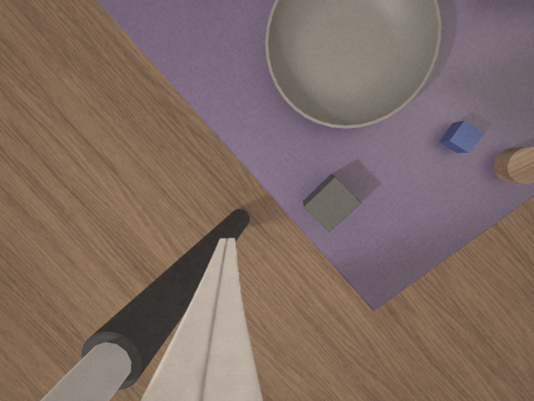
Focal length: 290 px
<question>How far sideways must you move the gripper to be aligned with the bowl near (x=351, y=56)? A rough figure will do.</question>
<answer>12cm to the right to line up with the bowl.</answer>
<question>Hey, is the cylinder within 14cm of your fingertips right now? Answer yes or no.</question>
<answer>No.</answer>
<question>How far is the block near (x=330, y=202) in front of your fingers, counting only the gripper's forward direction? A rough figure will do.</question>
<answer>The block near (x=330, y=202): 15cm.</answer>
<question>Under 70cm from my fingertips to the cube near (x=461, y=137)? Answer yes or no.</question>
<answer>Yes.</answer>
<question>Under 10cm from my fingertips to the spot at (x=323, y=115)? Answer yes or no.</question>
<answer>No.</answer>
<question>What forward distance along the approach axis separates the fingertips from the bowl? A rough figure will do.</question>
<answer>Around 26cm forward.</answer>
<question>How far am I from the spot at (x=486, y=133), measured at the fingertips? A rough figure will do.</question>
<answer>Around 34cm to the spot at (x=486, y=133).</answer>
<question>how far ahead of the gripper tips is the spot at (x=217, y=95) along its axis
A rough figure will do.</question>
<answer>Around 26cm to go.</answer>
